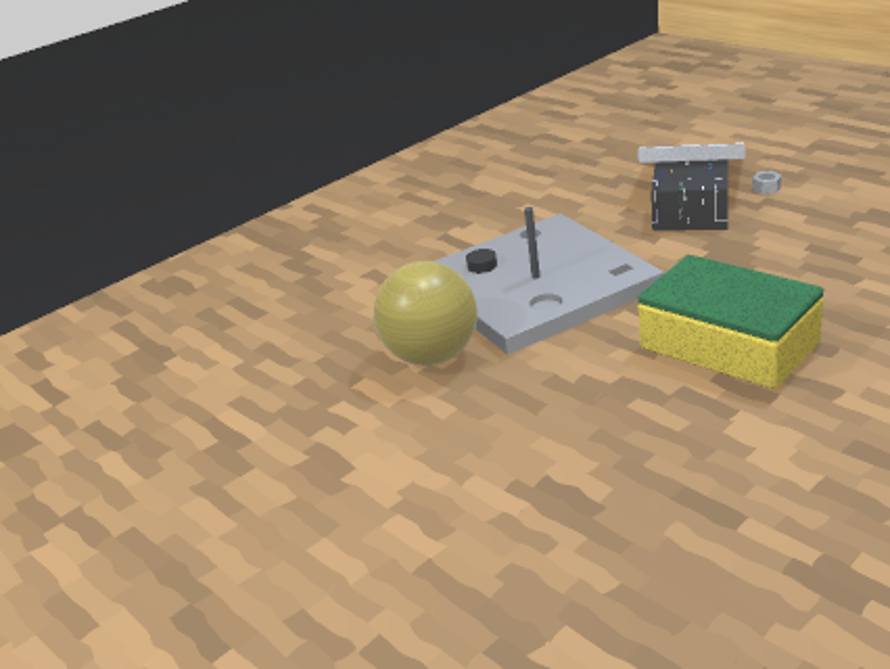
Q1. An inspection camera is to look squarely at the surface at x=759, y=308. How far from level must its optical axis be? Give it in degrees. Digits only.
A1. 90

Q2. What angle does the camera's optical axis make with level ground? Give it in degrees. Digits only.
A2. 31

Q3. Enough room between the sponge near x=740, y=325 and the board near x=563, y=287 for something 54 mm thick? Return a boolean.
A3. False

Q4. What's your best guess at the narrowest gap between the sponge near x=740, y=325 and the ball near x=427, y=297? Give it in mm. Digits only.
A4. 98

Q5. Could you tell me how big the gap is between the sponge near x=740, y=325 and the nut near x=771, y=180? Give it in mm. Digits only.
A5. 172

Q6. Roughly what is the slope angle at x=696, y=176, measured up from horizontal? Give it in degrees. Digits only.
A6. 0

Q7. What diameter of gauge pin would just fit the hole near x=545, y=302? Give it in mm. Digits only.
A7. 22

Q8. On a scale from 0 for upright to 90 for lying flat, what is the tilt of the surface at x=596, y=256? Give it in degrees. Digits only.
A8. 90

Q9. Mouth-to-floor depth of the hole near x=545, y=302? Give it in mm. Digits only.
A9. 5

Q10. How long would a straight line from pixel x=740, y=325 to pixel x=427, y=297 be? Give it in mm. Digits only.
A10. 181

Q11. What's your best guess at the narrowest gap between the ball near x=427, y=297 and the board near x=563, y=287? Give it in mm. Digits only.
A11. 11

